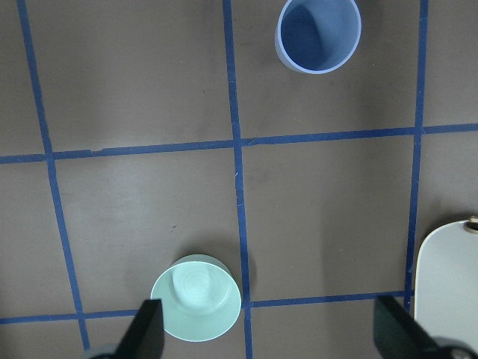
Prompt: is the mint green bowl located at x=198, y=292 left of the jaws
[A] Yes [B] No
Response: A

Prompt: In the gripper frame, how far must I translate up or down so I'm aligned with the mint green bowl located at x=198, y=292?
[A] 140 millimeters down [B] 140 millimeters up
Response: A

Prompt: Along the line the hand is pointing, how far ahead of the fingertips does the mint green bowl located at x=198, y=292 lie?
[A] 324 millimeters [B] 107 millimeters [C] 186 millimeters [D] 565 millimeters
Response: A

